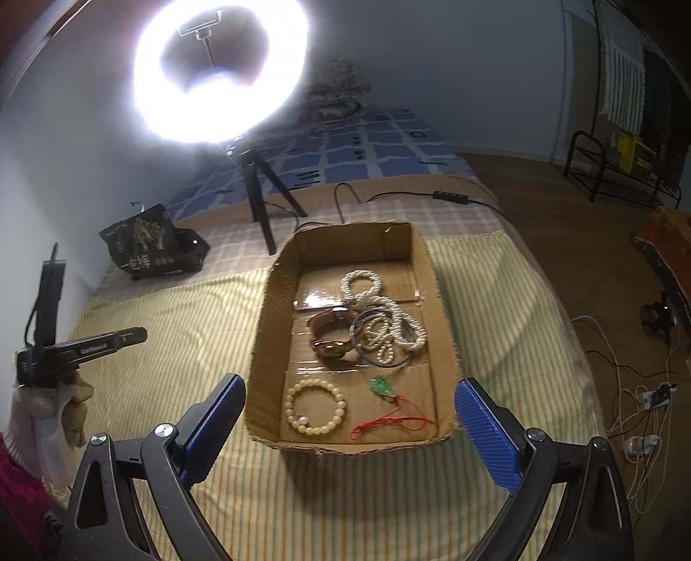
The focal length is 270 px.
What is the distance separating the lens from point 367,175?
23.77 inches

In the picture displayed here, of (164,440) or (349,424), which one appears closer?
(164,440)

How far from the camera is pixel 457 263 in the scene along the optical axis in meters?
0.35

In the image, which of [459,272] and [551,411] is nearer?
[551,411]

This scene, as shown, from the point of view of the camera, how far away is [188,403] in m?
0.27

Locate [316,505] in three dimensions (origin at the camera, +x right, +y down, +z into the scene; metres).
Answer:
(-0.029, 0.189, 0.190)

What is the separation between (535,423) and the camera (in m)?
0.20

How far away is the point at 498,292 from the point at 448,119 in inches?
60.62

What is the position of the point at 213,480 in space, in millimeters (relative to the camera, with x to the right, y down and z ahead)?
(-143, 192, 208)

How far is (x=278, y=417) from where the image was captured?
239mm

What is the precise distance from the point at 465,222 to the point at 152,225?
548 mm

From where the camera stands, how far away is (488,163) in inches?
52.23

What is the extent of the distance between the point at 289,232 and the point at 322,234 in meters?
0.14

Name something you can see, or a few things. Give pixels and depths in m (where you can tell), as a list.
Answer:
- cream bead bracelet [315,408]
- box [268,311]: 0.274 m
- brown watch [331,341]
- bright ring light [220,69]

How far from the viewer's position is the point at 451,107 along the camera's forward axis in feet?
3.98

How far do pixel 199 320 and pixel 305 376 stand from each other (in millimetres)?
197

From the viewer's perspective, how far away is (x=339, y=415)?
23.6cm

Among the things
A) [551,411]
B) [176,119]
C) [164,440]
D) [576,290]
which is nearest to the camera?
[164,440]
